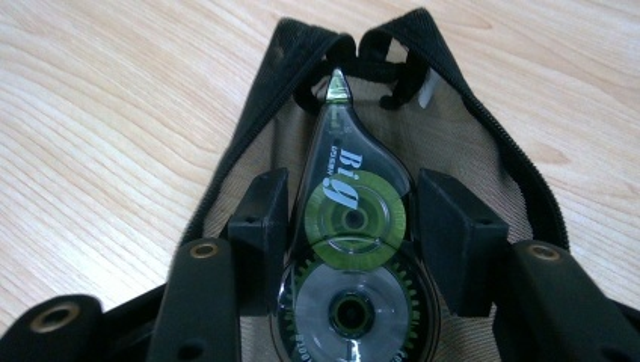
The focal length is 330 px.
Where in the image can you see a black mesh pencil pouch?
(470,144)

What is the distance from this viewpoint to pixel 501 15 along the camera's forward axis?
202 mm

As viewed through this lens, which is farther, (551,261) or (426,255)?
(426,255)

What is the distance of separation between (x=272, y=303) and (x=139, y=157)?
0.471 feet

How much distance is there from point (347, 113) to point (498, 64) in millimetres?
135

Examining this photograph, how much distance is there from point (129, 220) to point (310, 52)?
0.422 feet

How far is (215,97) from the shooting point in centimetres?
19.3

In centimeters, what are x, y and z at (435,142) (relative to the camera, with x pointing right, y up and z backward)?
(6.2, 2.0, -17.5)

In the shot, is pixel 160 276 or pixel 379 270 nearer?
pixel 379 270

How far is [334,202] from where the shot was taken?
0.090 m

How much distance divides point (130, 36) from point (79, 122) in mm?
66

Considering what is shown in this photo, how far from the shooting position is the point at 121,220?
0.171 metres

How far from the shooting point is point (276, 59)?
12.2 centimetres

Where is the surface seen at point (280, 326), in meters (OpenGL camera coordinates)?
(-0.010, -0.036, -0.081)

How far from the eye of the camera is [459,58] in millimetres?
193

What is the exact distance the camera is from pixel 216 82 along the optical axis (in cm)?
19.7

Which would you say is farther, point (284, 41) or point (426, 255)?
point (284, 41)

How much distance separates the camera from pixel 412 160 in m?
0.172
